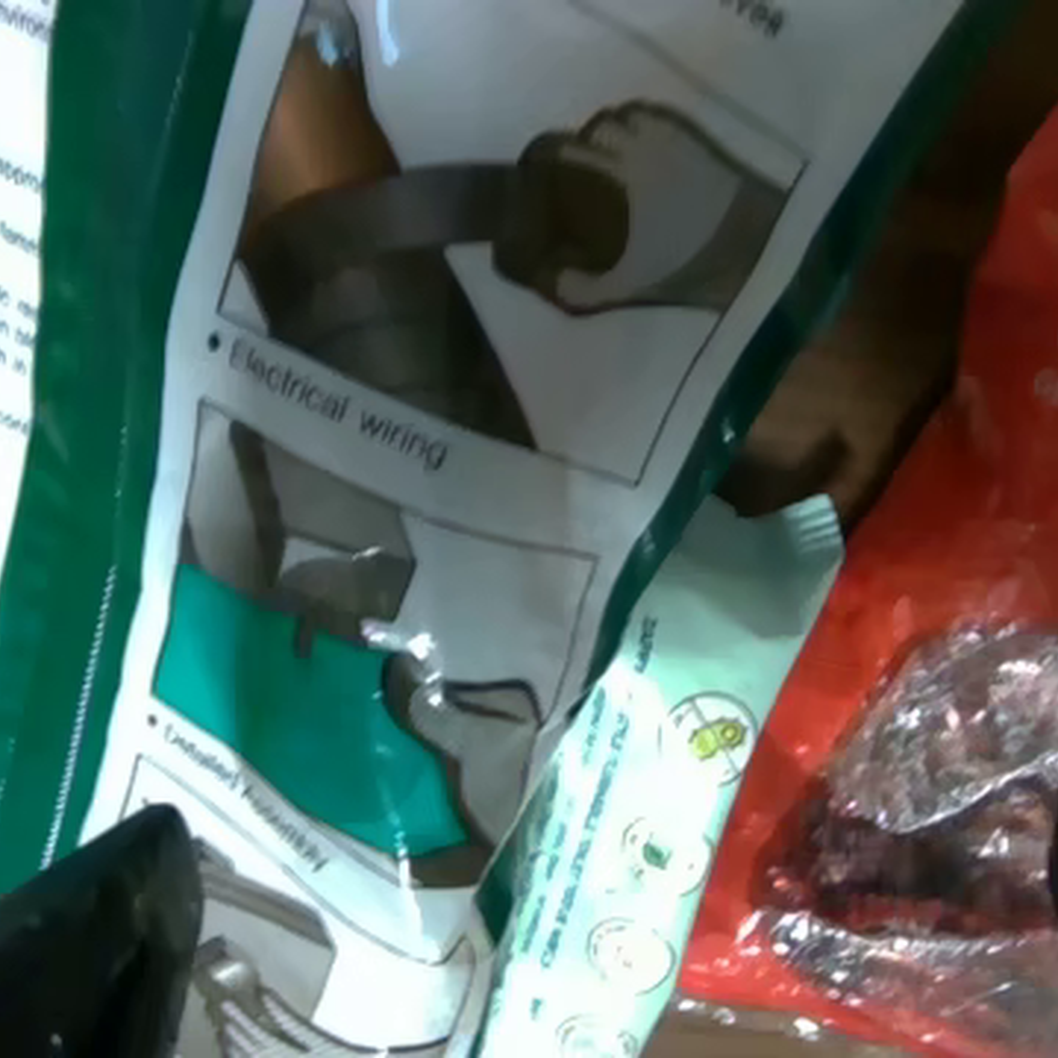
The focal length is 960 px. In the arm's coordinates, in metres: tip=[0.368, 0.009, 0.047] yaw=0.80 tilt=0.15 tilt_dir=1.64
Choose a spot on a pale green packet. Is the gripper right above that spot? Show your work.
Pale green packet: pixel (601, 871)
Spot straight below the gripper: (579, 728)
Gap right in the image ≈ 0.003 m
Gap up in the image ≈ -0.023 m
Image right, in the arm's axes = (cos(yaw), sin(yaw)) = (cos(0.80), sin(0.80)) = (0.697, 0.717)
Image up, in the arm's axes = (-sin(yaw), cos(yaw)) = (-0.717, 0.697)
Move = gap right · image right + gap up · image up = 0.003 · (0.697, 0.717) + (-0.023) · (-0.717, 0.697) = (0.019, -0.014) m
Target = tip + move = (0.368, 0.009) + (0.019, -0.014) = (0.387, -0.005) m
Length of the move = √(0.019² + (-0.014)²) = 0.024 m
Lined up (within 0.02 m)? 0.024 ≥ 0.02, so no
